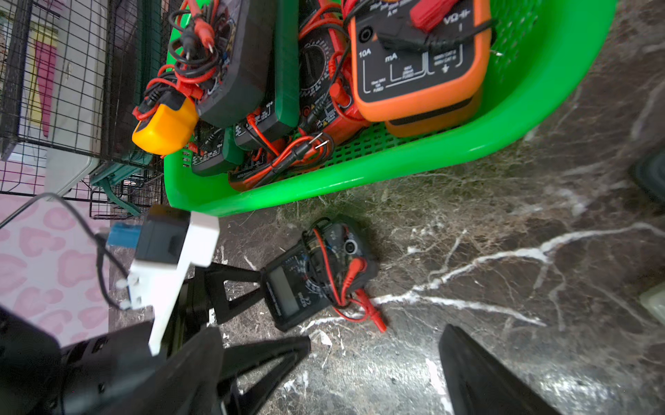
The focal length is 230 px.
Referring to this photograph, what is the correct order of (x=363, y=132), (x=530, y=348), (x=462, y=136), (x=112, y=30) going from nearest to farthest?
(x=462, y=136)
(x=530, y=348)
(x=363, y=132)
(x=112, y=30)

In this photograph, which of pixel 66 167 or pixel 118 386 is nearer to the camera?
pixel 118 386

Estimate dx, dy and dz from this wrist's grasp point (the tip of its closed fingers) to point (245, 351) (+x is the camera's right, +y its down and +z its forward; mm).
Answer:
(-58, 41, 65)

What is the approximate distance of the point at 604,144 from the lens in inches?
6.20

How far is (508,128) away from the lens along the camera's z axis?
10.7 cm

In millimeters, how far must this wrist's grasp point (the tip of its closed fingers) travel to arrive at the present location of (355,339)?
169

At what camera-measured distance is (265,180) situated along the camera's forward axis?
22.6cm

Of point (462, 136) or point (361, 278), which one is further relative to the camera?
point (361, 278)

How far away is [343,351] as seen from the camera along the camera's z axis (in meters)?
0.249

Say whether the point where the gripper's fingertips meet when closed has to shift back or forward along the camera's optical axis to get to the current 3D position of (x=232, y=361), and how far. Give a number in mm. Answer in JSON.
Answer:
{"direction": "forward", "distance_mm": 55}

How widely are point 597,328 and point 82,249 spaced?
985mm

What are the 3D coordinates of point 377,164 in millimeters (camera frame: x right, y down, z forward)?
(29, -24, 139)

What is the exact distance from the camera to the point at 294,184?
0.564ft

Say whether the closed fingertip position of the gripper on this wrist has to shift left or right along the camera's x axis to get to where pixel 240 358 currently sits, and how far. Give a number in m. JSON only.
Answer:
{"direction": "left", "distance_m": 0.060}

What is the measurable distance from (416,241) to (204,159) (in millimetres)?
241

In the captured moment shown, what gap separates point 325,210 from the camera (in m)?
0.275

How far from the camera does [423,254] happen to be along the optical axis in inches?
8.42

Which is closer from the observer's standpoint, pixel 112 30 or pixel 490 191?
pixel 490 191

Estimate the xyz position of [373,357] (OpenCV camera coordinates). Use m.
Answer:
(0.043, 0.139, 0.231)

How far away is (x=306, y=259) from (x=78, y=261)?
0.764 metres

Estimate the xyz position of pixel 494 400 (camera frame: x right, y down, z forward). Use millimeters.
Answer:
(47, 51, 66)

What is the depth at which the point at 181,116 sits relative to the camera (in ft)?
0.713

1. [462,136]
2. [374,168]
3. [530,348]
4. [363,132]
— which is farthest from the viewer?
[363,132]

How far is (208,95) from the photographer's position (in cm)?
17.0

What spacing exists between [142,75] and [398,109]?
365 millimetres

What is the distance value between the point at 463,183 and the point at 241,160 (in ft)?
0.731

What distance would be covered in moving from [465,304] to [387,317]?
0.231ft
